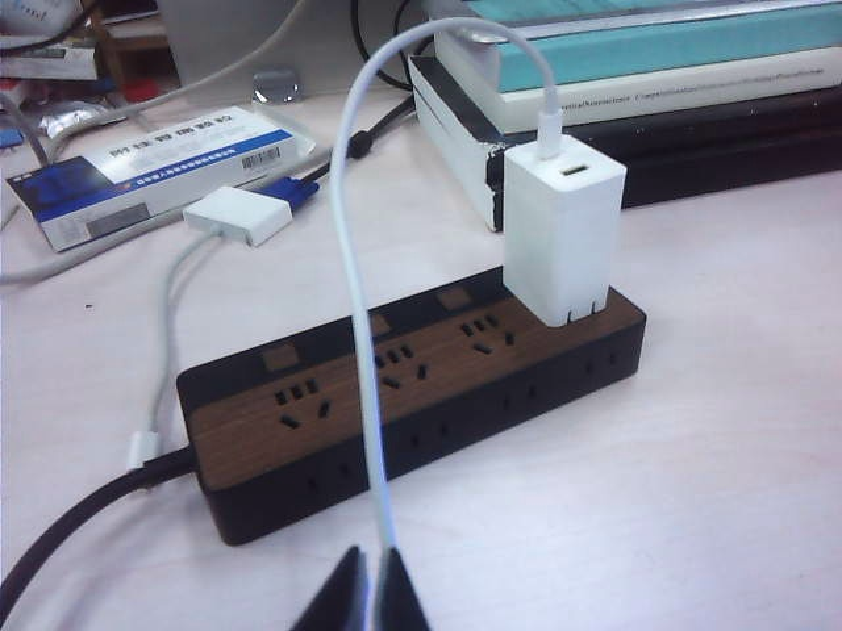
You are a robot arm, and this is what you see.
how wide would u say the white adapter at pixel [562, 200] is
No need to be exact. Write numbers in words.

Forty-eight millimetres

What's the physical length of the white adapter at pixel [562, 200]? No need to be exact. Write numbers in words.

Seventy-nine millimetres

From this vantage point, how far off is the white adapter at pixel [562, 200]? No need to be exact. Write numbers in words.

Two hundred twenty-four millimetres

